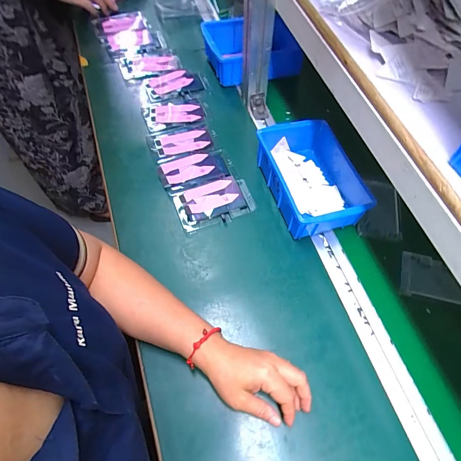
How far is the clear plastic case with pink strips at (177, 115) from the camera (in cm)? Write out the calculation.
Edges: (144, 120), (202, 106)
True span ≈ 11.8 cm
Span in pixels = √((202 - 144)² + (120 - 106)²) = 60 px
Focal length ≈ 320 px
Distance = focal length × true span / span in pixels = 320 × 11.8 / 60 = 62.9 cm
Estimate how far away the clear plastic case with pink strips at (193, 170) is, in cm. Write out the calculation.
Edges: (160, 180), (224, 159)
True span ≈ 12.0 cm
Span in pixels = √((224 - 160)² + (180 - 159)²) = 67 px
Distance = focal length × true span / span in pixels = 320 × 12.0 / 67 = 57.3 cm
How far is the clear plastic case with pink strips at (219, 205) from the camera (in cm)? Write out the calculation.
Edges: (178, 217), (249, 191)
True span ≈ 12.9 cm
Span in pixels = √((249 - 178)² + (217 - 191)²) = 76 px
Distance = focal length × true span / span in pixels = 320 × 12.9 / 76 = 54.3 cm
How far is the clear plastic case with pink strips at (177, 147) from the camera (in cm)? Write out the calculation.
Edges: (150, 150), (211, 135)
True span ≈ 11.9 cm
Span in pixels = √((211 - 150)² + (150 - 135)²) = 63 px
Distance = focal length × true span / span in pixels = 320 × 11.9 / 63 = 60.4 cm
